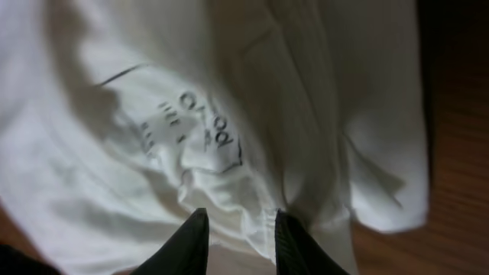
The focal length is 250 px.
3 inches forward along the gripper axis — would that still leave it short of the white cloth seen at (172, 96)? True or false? False
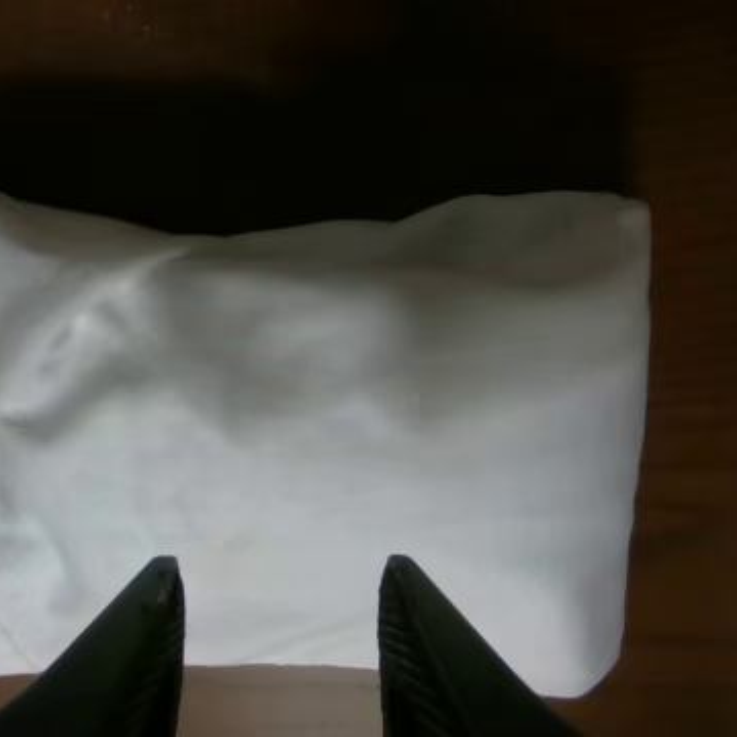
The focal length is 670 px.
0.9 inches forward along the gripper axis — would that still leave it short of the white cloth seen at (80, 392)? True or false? True
